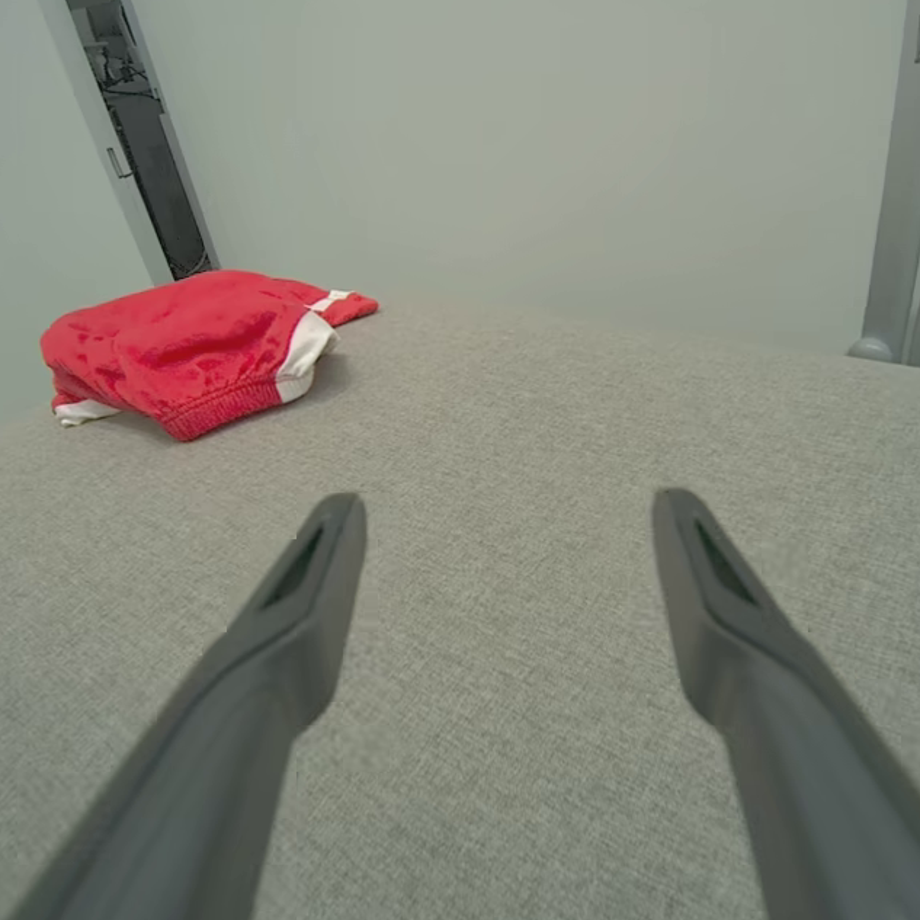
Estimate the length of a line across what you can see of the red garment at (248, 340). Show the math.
Real span ≈ 22.0 cm
Endpoints: (56, 398), (375, 302)
Span in pixels = √((375 - 56)² + (398 - 302)²) = 333 px
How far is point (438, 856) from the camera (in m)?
0.184
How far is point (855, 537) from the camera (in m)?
0.250
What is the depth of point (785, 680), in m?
0.074
